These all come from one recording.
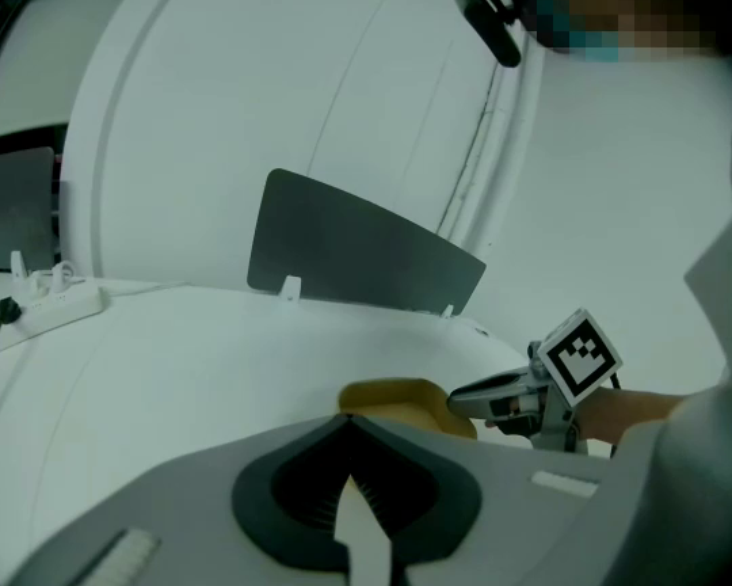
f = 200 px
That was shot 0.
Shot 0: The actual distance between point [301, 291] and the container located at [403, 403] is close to 314 mm.
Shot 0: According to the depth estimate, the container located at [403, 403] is 260 mm from the camera.
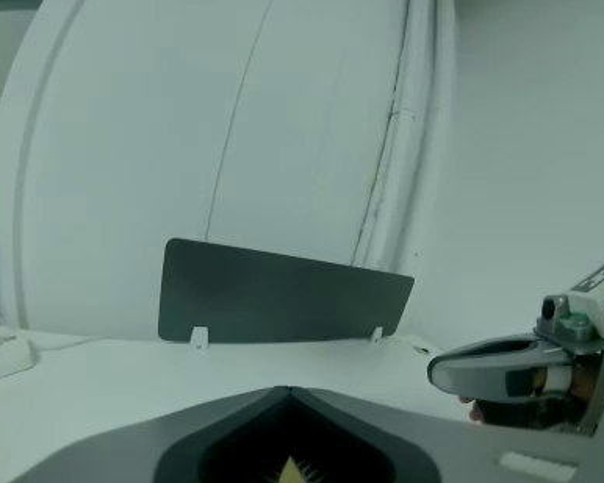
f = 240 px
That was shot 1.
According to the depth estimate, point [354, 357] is 644 mm from the camera.
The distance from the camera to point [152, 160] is 480 mm.
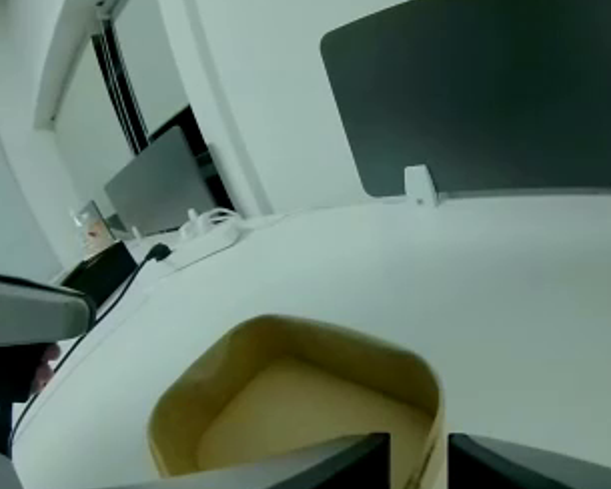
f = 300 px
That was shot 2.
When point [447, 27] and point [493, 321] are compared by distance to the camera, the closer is point [493, 321].
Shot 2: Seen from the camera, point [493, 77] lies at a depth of 268 mm.
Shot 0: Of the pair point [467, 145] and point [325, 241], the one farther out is point [467, 145].
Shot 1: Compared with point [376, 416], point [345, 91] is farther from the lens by 641 mm.
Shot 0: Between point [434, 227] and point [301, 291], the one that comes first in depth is point [301, 291].
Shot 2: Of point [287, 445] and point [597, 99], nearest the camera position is point [287, 445].
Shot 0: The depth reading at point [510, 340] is 814 mm.
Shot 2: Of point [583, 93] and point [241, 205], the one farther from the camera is point [241, 205].
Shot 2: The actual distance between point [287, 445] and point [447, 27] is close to 405 mm.
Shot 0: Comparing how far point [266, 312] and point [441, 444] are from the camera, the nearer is point [441, 444].
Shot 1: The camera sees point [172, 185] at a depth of 512 mm.
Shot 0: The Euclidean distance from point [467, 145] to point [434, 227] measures 342 mm.
